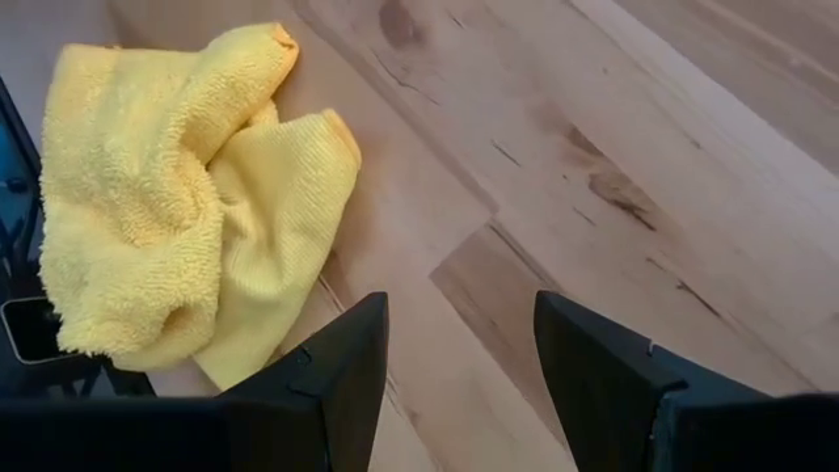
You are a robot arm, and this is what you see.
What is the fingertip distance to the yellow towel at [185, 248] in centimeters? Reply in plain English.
Distance from the fingertips to the yellow towel at [185, 248]: 13.3 cm.
